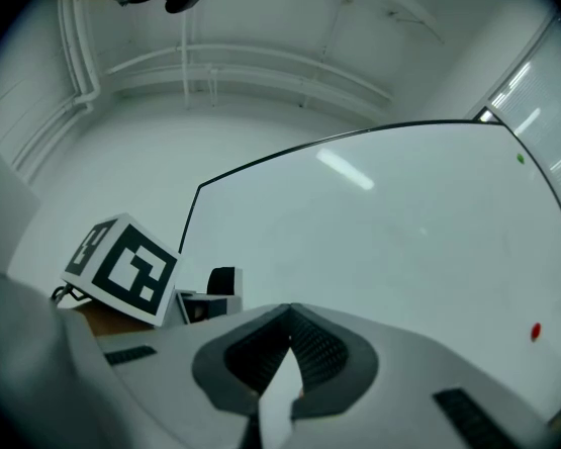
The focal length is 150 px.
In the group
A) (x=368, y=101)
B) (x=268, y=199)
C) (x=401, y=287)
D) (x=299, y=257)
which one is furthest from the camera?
(x=368, y=101)

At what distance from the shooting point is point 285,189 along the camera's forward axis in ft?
1.211

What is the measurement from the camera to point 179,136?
1094 mm

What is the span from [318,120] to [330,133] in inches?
10.67

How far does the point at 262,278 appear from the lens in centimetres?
29.6

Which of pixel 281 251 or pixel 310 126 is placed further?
pixel 310 126

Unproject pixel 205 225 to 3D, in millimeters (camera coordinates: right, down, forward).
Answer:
(-229, 1, 446)

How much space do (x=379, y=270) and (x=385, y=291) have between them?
0.035 meters

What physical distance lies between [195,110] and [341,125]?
1.808 metres

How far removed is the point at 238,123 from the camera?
1.310m

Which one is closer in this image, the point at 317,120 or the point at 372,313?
the point at 372,313

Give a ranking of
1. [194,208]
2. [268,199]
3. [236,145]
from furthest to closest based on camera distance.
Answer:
[236,145] > [194,208] > [268,199]

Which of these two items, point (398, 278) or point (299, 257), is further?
point (299, 257)

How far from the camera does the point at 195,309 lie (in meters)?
0.126

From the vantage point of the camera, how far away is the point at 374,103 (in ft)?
5.110

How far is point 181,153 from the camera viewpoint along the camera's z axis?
40.83 inches

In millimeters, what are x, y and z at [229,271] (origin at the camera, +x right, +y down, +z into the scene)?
(-77, 71, 223)

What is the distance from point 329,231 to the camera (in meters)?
0.279

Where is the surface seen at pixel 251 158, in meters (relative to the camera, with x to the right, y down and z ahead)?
(-0.240, -0.532, 1.169)

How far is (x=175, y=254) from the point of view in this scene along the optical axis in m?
0.112

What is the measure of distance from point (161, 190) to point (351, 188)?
1144mm

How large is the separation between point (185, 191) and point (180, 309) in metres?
1.044

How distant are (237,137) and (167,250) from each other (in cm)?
140.9
